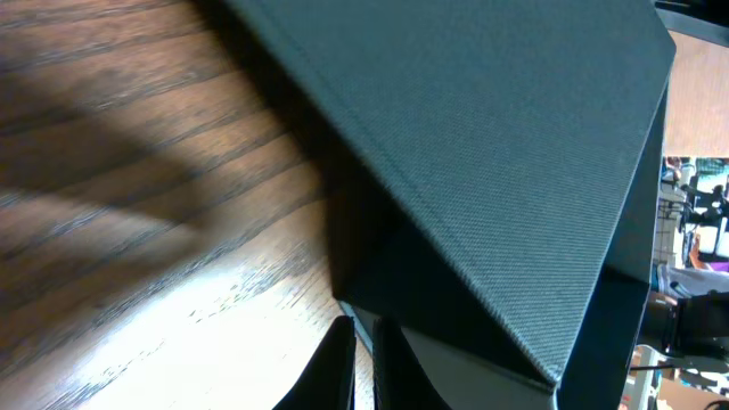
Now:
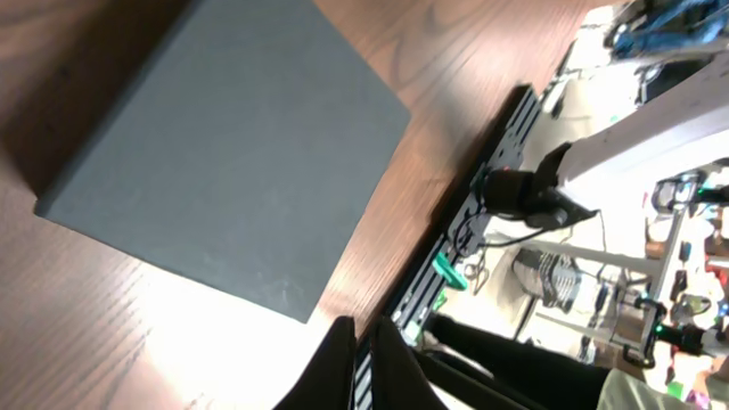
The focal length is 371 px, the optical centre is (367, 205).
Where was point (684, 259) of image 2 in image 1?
[653, 385]
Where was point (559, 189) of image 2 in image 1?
out of view
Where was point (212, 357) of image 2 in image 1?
out of view
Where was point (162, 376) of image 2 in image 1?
out of view
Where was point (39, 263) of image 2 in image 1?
hidden
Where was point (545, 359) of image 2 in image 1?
out of view
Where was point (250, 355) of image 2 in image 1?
out of view
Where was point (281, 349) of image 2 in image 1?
out of view
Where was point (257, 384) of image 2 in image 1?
out of view
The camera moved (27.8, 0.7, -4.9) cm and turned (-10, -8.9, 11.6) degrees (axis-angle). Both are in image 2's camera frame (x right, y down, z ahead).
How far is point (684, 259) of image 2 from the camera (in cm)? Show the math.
Same point in image 1: (653, 385)
Lens distortion: small
With the camera's turn undone = (653, 385) rotated by (10, 8.9, -11.6) degrees = (765, 261)
Parallax in x = 765 − 684 = 81 px
Pixels from centre = 765 − 367 = 398 px
Depth = (focal length × move right − pixels from centre × move ahead) / parallax = (371 × 27.8 − 398 × (-4.9)) / 81 = (10313.8 − (-1950.2)) / 81 = 12264 / 81 = 151.4 cm
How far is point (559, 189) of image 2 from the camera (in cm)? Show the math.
Same point in image 1: out of view, so can't triangulate
Estimated depth ≈ 39.9 cm
